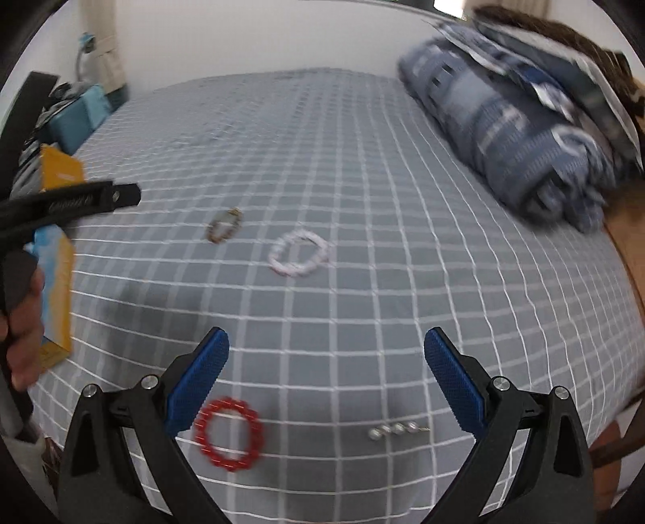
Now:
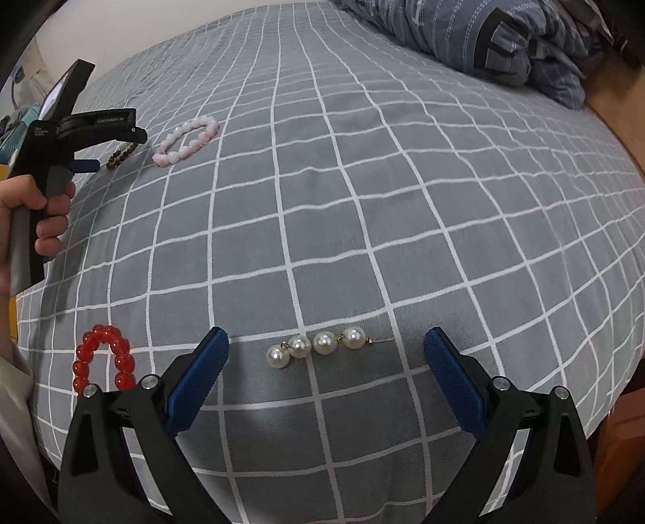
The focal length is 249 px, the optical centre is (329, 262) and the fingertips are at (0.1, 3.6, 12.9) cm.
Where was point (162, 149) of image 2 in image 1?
[278, 255]
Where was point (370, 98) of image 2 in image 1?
[440, 256]
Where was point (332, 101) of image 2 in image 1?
[415, 253]
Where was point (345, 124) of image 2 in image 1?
[423, 283]
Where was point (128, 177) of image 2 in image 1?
[241, 267]
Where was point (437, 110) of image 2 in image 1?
[482, 273]
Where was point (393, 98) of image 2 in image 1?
[455, 258]
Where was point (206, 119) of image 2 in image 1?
[315, 237]
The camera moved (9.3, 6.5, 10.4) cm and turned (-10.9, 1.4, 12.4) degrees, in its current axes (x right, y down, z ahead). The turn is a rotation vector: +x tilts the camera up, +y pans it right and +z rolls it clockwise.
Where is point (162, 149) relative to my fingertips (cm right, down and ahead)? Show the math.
Same point in image 1: (278, 255)
Lens distortion: too large to triangulate
Estimated depth ≈ 19.5 cm
Right of the camera ≈ -17.4 cm
Down from the camera ≈ -11.7 cm
From the fingertips = (right, down, depth) − fingertips = (-17.4, -11.7, 19.5) − (0.1, 3.6, 12.9) = (-17.5, -15.3, 6.6) cm
Would the fingertips close on that exact spot? no
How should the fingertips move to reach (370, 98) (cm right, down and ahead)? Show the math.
Same point in image 1: (440, 256)
Lens distortion: too large to triangulate
Estimated depth ≈ 21.1 cm
Right of the camera ≈ 4.2 cm
Down from the camera ≈ -16.7 cm
From the fingertips = (right, down, depth) − fingertips = (4.2, -16.7, 21.1) − (0.1, 3.6, 12.9) = (4.1, -20.3, 8.2) cm
Would the fingertips close on that exact spot? no
